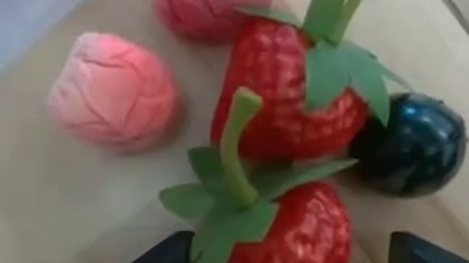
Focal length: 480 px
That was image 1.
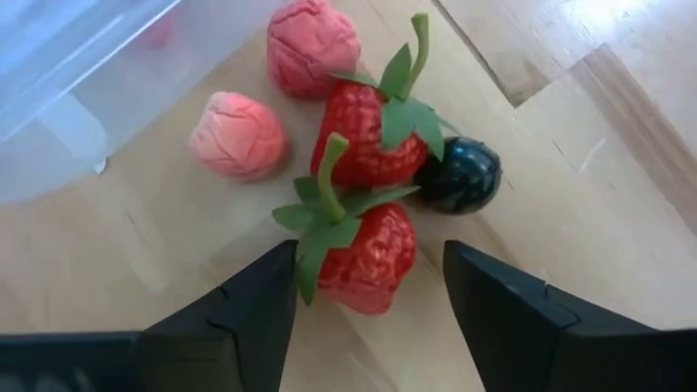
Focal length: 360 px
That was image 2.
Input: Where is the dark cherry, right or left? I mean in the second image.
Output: Right
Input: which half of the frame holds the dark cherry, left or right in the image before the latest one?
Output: Right
